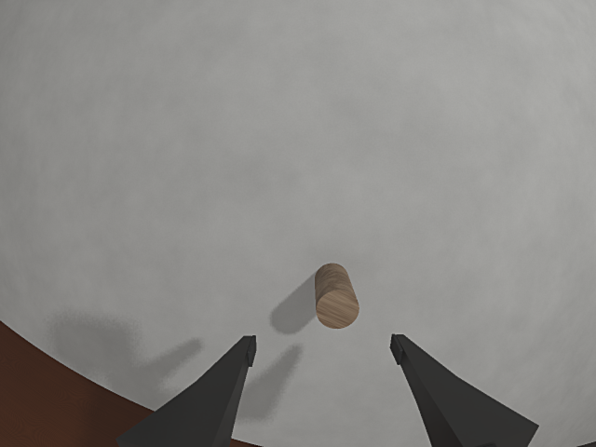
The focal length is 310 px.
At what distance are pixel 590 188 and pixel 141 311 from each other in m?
0.45

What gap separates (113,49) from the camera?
0.20 meters

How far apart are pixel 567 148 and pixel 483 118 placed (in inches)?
4.07

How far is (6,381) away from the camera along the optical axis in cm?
40.0

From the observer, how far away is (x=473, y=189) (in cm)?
21.4

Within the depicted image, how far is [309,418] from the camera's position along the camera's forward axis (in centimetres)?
25.5

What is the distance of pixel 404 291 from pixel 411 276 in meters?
0.01

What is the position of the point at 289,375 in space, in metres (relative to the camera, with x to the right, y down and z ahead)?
(-0.008, 0.133, 0.246)

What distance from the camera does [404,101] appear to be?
20.5 cm

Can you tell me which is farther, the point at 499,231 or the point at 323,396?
the point at 323,396

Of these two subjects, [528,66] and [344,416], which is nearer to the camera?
[528,66]

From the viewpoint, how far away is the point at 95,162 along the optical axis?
22.1cm

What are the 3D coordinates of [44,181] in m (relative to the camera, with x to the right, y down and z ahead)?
(-0.245, -0.041, 0.225)

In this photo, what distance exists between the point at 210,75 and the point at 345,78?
0.326 ft

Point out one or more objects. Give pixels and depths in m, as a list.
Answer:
- cylinder (334, 297): 0.175 m

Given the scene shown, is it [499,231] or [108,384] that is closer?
[499,231]

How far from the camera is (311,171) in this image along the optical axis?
0.22m

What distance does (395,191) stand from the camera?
21.7cm
